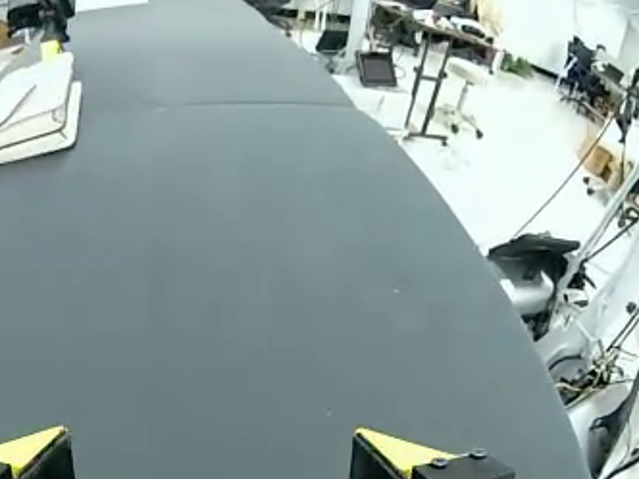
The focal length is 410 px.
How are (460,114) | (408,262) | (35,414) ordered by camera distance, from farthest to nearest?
(460,114) → (408,262) → (35,414)

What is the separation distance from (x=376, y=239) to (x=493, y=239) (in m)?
1.764

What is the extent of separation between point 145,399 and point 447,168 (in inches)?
93.85

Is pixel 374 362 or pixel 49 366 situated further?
pixel 374 362

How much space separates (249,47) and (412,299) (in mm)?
753

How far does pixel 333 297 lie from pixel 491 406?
0.543 feet

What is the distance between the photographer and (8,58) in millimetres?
3257

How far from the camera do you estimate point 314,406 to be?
10.45 inches

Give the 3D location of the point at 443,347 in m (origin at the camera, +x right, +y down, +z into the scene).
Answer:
(0.109, 0.086, 0.330)

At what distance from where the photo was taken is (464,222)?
2.000m

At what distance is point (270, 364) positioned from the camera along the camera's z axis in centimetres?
28.3

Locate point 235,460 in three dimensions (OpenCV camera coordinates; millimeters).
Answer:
(-47, 137, 223)

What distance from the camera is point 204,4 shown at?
1.316 meters

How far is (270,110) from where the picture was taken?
23.66 inches

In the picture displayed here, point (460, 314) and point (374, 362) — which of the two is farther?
point (460, 314)

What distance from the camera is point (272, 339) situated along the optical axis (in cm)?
29.8

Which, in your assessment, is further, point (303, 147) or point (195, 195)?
point (303, 147)

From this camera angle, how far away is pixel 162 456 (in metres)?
0.212

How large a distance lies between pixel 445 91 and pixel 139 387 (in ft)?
12.305

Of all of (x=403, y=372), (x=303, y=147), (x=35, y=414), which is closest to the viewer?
(x=35, y=414)

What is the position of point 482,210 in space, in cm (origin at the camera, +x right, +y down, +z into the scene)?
(90.4, -17.8, 212.2)

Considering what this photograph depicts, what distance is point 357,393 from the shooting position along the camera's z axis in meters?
0.281

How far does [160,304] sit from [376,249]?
0.694 feet
